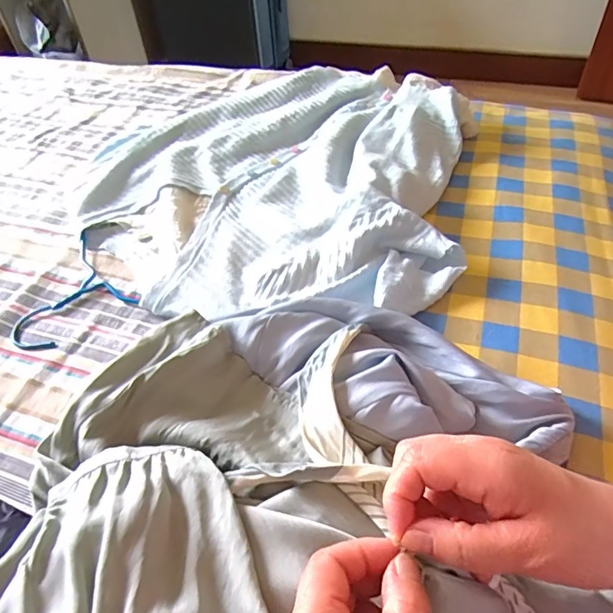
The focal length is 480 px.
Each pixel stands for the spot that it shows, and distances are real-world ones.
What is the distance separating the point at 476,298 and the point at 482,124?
37.1 centimetres

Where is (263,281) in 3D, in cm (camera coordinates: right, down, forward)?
(-4.1, -2.5, 46.8)

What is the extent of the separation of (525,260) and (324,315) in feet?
0.754

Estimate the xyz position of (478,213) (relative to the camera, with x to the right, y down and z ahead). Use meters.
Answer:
(0.201, -0.109, 0.564)

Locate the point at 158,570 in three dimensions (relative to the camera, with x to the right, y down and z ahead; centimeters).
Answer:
(-8.1, 14.4, 26.4)

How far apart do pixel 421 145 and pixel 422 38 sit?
1.501 meters

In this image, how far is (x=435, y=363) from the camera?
0.402 m

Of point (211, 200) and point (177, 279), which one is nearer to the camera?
point (177, 279)

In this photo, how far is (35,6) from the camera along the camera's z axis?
5.015 feet

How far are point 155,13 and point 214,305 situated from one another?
1.823m

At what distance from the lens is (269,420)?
37.1 cm

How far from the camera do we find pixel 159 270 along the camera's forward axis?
49.8cm

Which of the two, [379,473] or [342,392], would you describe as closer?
[379,473]

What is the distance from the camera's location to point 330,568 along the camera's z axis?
0.703 feet

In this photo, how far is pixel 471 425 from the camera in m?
0.352

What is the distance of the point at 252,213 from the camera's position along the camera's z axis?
556 mm

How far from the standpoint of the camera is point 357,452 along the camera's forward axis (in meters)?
0.331

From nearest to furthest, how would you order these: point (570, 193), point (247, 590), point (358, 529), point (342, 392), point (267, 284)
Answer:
1. point (247, 590)
2. point (358, 529)
3. point (342, 392)
4. point (267, 284)
5. point (570, 193)

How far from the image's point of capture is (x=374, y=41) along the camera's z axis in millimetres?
1876

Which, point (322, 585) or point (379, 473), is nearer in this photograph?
point (322, 585)

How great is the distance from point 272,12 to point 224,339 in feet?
5.650

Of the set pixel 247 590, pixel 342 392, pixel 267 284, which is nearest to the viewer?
pixel 247 590

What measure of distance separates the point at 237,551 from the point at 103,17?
206.0 cm
